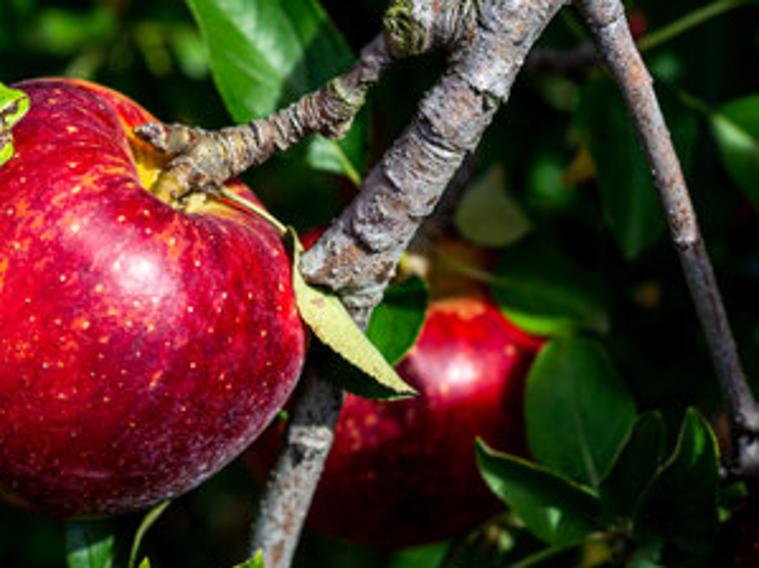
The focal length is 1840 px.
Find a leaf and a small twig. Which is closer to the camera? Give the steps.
Leaf: at (260, 34), depth ≈ 37.4 cm
Small twig: at (262, 133), depth ≈ 33.1 cm
Depths: 33.1 < 37.4
Answer: small twig
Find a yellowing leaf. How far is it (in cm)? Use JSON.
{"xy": [343, 333], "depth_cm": 32.3}
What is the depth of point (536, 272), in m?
0.404
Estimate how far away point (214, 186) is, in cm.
33.2
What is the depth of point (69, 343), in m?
0.310
